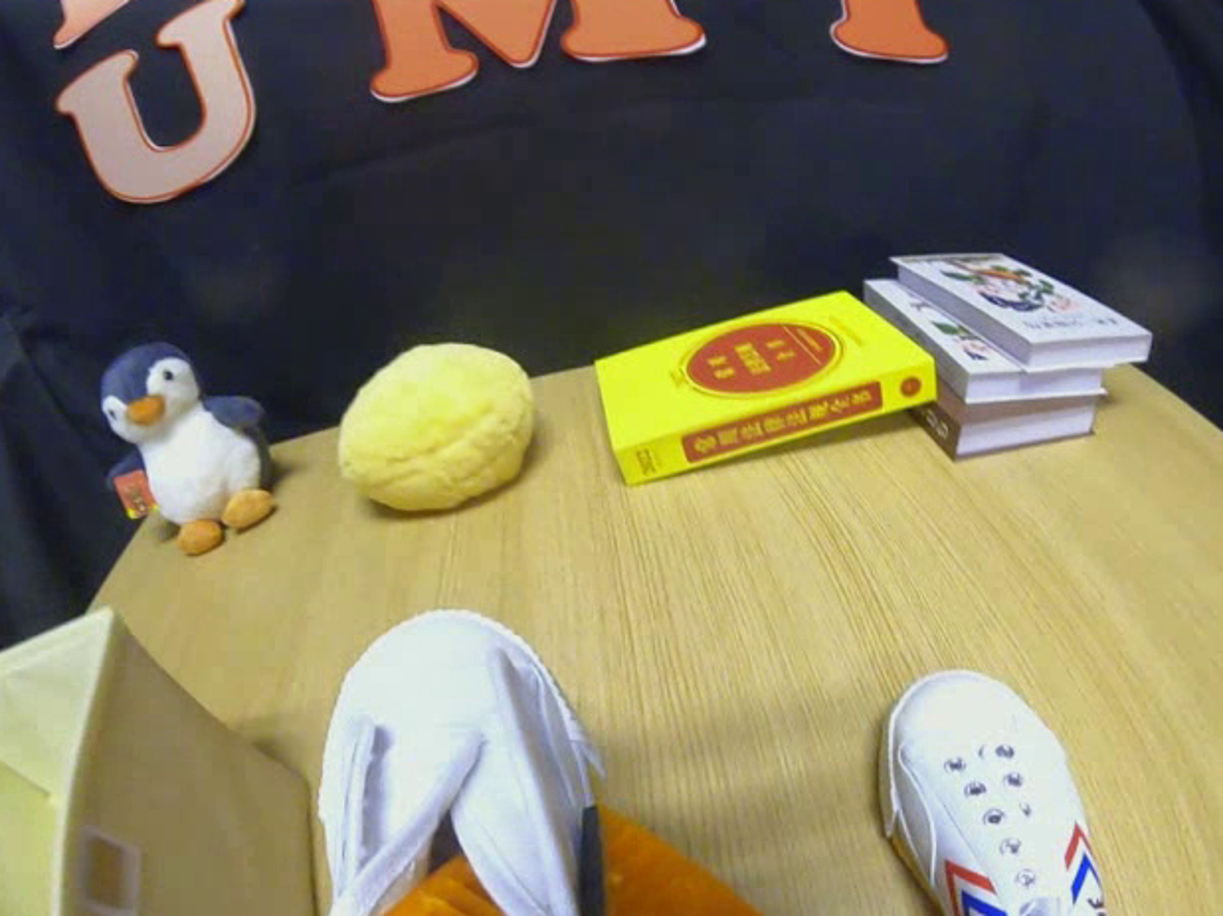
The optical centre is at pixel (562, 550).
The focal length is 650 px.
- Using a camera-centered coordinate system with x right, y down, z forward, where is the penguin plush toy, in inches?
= (-14.1, -4.5, 21.1)
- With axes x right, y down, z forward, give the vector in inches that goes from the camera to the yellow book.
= (6.1, -5.9, 18.7)
